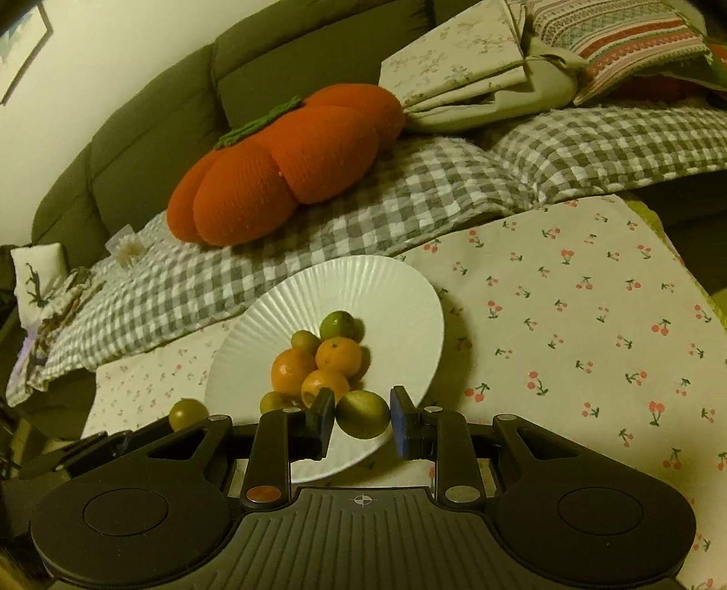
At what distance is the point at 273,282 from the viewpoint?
36.9 centimetres

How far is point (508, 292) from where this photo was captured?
26.6 centimetres

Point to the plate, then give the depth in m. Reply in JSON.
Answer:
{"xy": [386, 290], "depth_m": 0.282}

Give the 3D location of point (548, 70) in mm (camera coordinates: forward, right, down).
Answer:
(319, 249, -331)

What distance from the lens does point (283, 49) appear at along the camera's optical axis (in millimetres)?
619

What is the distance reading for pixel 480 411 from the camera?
210 millimetres

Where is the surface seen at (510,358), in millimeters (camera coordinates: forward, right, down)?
(227, 104, 32)

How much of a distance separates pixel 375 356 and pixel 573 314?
0.522 ft

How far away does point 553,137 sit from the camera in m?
0.321

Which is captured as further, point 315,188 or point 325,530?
point 315,188

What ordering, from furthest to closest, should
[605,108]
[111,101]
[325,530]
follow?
[111,101], [605,108], [325,530]

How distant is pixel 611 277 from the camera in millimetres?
222

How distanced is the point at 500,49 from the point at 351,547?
53.0 cm

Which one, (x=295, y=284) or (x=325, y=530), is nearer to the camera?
(x=325, y=530)

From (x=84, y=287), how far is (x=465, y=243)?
1044 millimetres

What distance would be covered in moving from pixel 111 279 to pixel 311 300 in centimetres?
67.8

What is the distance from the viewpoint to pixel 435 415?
0.096 m

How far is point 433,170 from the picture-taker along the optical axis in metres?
0.363
